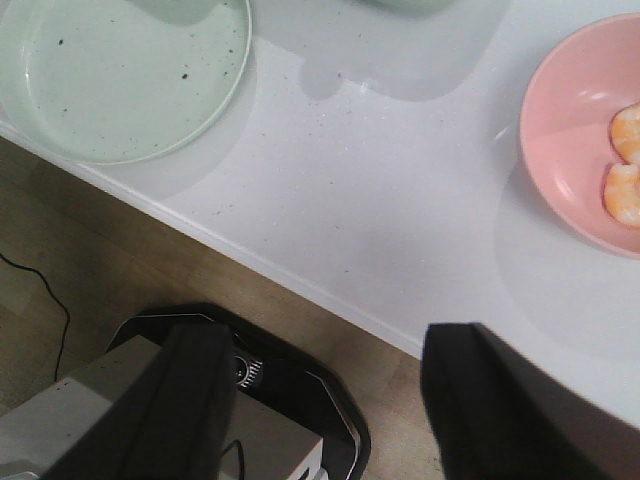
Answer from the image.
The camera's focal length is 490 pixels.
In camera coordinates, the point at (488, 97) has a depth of 32.8 centimeters.
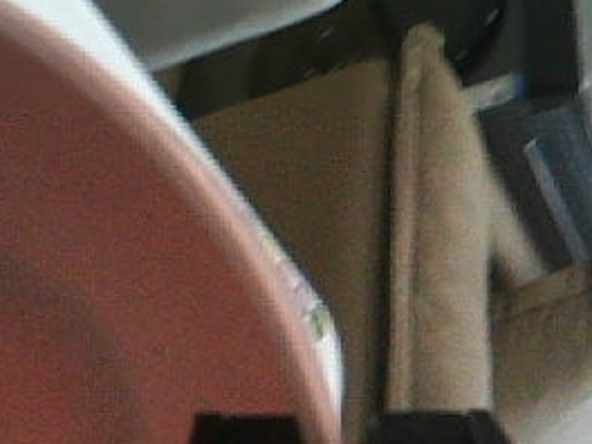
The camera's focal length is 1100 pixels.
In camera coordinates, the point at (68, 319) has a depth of 16.0 centimeters.
